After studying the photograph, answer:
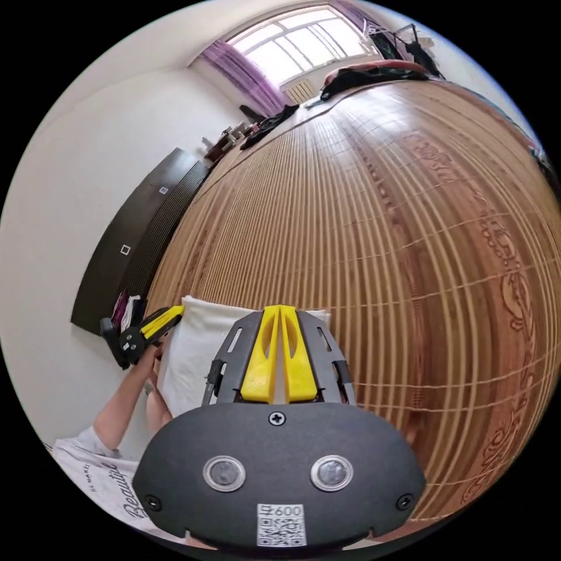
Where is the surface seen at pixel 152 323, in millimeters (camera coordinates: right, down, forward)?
(-383, 104, 401)

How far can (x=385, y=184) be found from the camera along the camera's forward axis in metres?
0.210

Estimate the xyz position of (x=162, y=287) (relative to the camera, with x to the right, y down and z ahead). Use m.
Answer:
(-0.708, -0.010, 0.839)

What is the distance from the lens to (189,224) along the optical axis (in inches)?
38.56

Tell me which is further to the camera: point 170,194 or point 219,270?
point 170,194

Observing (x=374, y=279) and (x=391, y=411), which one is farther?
(x=374, y=279)

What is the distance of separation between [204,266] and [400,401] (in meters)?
0.592

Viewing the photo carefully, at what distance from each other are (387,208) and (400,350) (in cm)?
20.0

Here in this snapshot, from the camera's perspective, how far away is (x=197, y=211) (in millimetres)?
964

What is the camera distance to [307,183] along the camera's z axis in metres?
0.352

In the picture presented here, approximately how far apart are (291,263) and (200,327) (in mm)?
276

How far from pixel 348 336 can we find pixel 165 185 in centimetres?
247.2

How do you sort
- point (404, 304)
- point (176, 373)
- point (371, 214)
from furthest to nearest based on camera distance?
point (176, 373) > point (371, 214) > point (404, 304)

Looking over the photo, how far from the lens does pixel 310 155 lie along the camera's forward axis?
0.403 meters

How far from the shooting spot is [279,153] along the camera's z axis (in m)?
0.545

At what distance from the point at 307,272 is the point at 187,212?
1451mm

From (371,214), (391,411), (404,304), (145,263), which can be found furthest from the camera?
(145,263)

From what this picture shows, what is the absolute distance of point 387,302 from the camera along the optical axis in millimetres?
168

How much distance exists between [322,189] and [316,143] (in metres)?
0.287

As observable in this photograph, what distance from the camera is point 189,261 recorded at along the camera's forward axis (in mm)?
662

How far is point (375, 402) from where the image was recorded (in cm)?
13.2

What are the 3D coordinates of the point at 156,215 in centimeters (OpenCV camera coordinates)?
(-143.3, -84.3, 148.5)

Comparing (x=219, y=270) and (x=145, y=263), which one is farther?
(x=145, y=263)
